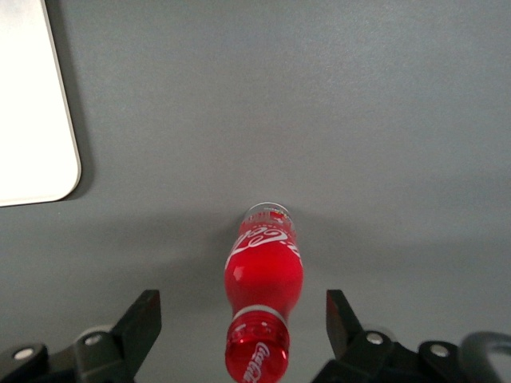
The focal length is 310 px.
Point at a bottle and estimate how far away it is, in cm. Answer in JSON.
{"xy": [264, 275], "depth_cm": 16.0}
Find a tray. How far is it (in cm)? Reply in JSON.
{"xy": [35, 120], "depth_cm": 27.7}
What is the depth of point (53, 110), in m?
0.275
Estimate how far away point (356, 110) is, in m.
0.270
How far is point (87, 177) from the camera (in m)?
0.286
